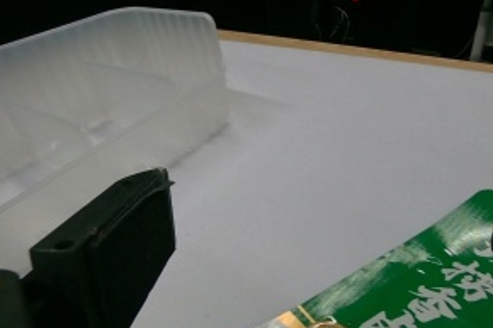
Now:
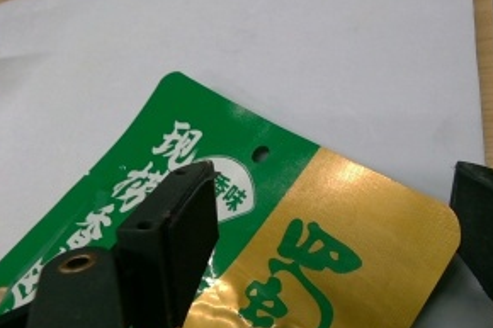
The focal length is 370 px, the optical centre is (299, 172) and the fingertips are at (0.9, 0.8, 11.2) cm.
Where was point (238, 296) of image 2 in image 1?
out of view
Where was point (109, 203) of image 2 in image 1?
[447, 286]
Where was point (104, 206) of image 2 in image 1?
[441, 286]
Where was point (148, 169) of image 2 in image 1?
[475, 267]
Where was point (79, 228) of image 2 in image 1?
[415, 297]
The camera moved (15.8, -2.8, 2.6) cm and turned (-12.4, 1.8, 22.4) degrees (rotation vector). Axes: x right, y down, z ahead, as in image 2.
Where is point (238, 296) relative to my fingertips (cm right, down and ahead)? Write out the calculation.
In image 1: out of view, so can't triangulate
Depth by eye ≈ 11.9 cm
Right of the camera = (x - centre x) · depth / focal length = (238 - 299) · 11.9 / 370 = -2.0 cm
Down from the camera = (y - centre y) · depth / focal length = (296 - 172) · 11.9 / 370 = 4.0 cm
Offset = (right, down, depth) - fingertips = (-2.0, 4.0, 11.9) - (0.9, 0.8, 11.2) = (-2.9, 3.2, 0.7) cm
Between the fingers? no
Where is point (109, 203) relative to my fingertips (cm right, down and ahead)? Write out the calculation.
In image 1: (447, 286)
Lens distortion: small
Without the rotation = (447, 286) rotated by (12.4, -1.8, -22.4) degrees = (446, 144)
Disparity in x = 446 - 109 = 337 px
Pixels from centre = 446 - 299 = 147 px
Depth = (focal length · move right - pixels from centre · move ahead) / disparity = (370 · 15.8 - 147 · 2.6) / 337 = (5846 - 382.2) / 337 = 5463.8 / 337 = 16.2 cm
Right of the camera = (x - centre x) · depth / focal length = (109 - 299) · 16.2 / 370 = -8.3 cm
Down from the camera = (y - centre y) · depth / focal length = (203 - 172) · 16.2 / 370 = 1.4 cm
Offset = (right, down, depth) - fingertips = (-8.3, 1.4, 16.2) - (0.9, 0.8, 11.2) = (-9.2, 0.6, 5.0) cm
Between the fingers? no
